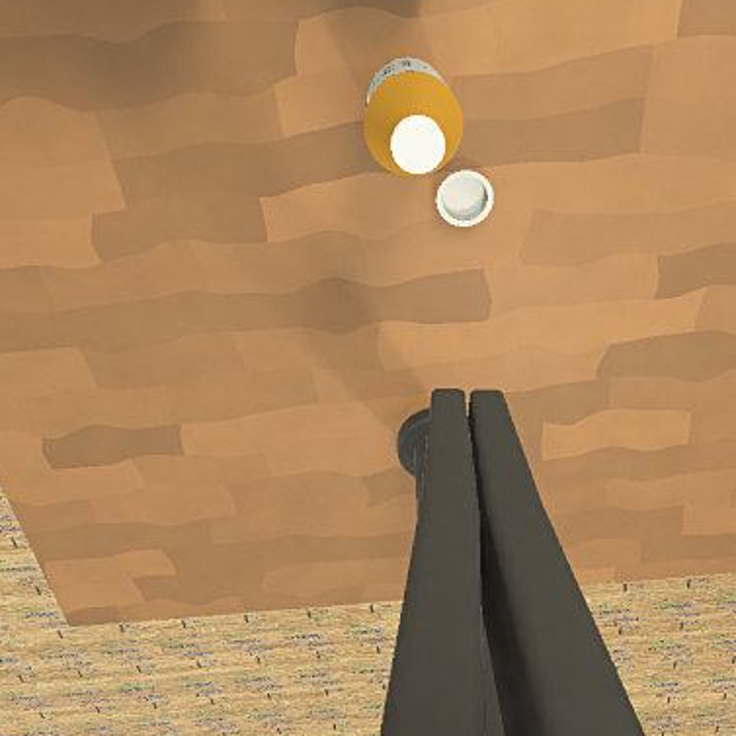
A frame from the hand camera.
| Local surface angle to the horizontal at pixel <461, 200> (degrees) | 0 |
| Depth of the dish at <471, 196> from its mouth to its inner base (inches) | 0.5 |
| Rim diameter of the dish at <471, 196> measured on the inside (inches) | 1.6 |
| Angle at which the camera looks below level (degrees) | 59 |
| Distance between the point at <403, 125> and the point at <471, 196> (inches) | 9.1 |
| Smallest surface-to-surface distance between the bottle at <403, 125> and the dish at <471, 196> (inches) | 1.6 |
